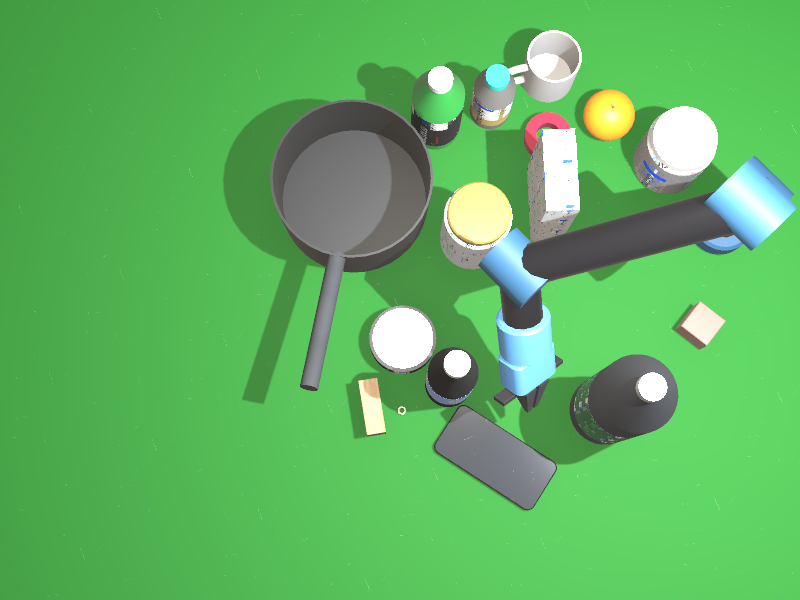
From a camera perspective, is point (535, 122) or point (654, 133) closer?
point (654, 133)

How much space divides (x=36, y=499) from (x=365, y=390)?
1.438 ft

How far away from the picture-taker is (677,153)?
1569 millimetres

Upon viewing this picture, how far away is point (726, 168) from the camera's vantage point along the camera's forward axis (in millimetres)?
1689

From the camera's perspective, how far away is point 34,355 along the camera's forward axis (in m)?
1.64

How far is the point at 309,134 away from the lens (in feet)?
5.40

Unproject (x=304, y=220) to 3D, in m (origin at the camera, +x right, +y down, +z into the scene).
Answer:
(-0.125, -0.104, 1.670)

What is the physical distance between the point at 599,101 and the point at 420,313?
1.175ft

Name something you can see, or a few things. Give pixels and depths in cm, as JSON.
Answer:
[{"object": "block", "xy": [372, 407], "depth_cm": 159.8}, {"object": "cube", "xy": [700, 325], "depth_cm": 161.3}]

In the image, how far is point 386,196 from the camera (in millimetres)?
1676

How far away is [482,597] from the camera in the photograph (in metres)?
1.60

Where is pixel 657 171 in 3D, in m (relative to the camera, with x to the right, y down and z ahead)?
(0.324, -0.161, 1.604)

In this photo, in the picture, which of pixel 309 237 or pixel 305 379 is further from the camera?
pixel 309 237

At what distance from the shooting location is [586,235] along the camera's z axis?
131.8 cm

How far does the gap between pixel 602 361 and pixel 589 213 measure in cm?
19.6

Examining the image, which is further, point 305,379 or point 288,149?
point 288,149

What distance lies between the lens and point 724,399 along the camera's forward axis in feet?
5.38

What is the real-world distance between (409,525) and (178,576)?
296 millimetres
